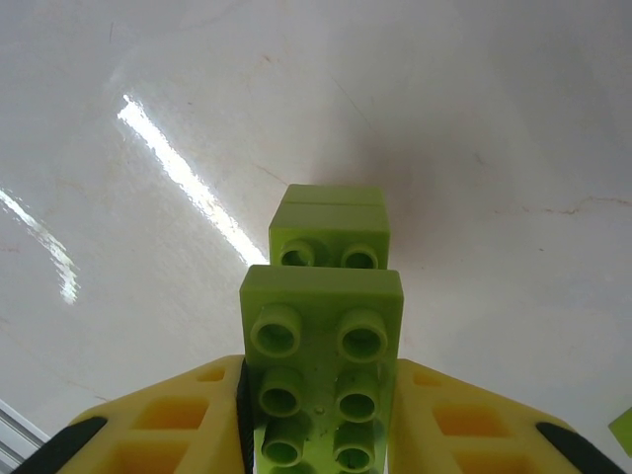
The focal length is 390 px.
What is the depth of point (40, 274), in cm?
21.1
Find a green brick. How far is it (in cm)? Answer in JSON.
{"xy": [321, 326], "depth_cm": 7.8}
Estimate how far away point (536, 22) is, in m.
0.14
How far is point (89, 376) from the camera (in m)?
0.24
